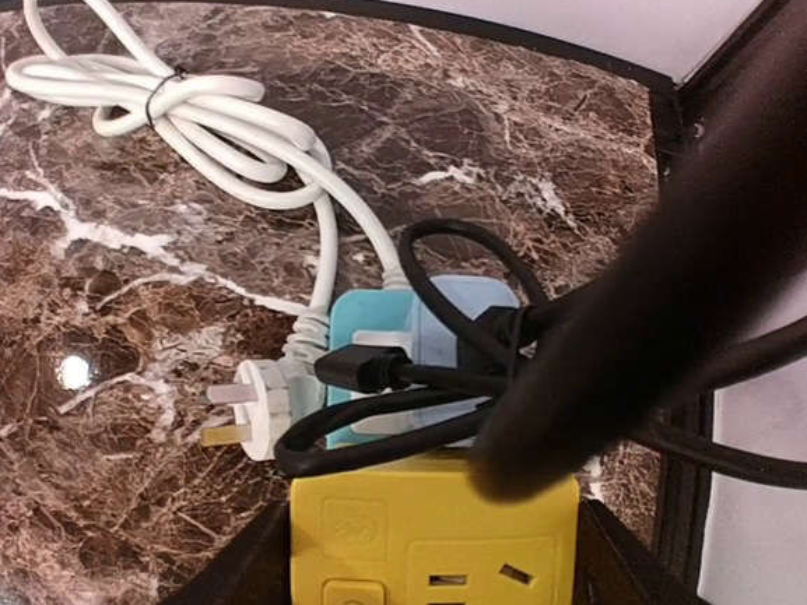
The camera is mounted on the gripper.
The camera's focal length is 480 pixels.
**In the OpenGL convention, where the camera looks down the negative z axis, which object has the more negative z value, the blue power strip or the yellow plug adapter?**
the blue power strip

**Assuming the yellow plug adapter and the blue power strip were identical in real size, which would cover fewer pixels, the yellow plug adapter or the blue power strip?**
the blue power strip

